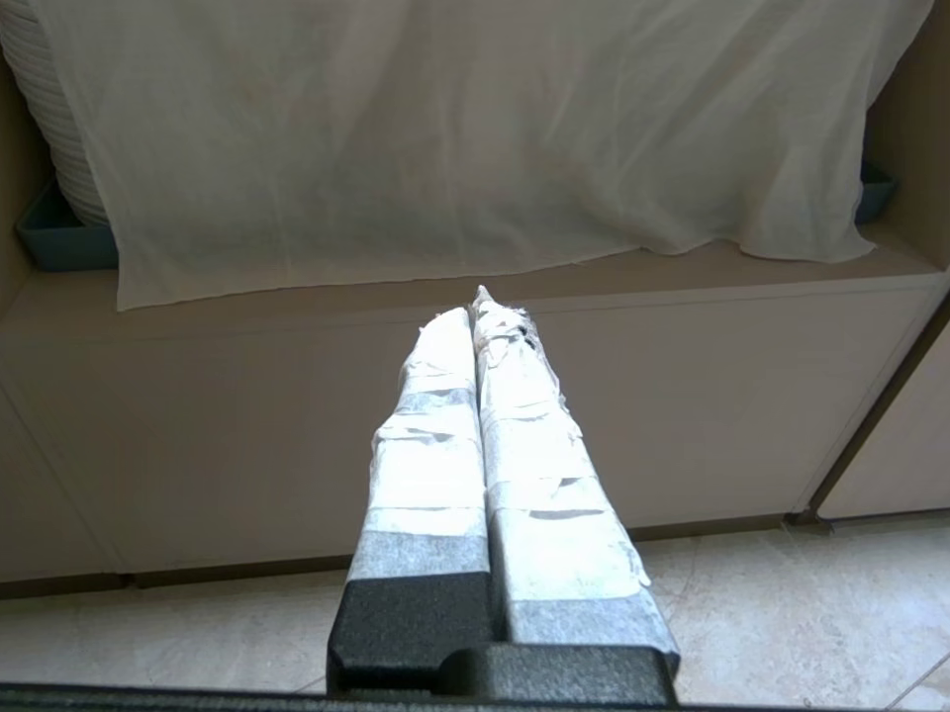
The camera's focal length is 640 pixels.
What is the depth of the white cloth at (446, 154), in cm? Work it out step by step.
Actual size ≈ 62.0 cm
Edges: (88, 154), (860, 154)
Size in the image = 860 - 88 = 772 px
Distance from the camera = focal length · actual size / size in the image = 640 · 62.0 / 772 = 51.4 cm
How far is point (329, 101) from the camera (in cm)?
48.6
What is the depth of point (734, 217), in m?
0.555
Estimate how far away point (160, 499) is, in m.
0.638
